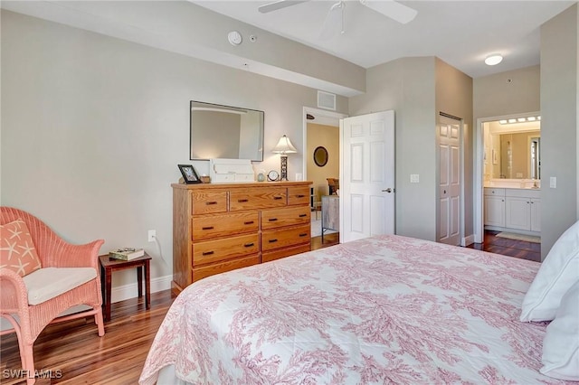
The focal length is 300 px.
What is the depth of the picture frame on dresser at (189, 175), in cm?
307.6
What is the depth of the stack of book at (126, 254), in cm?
258.6
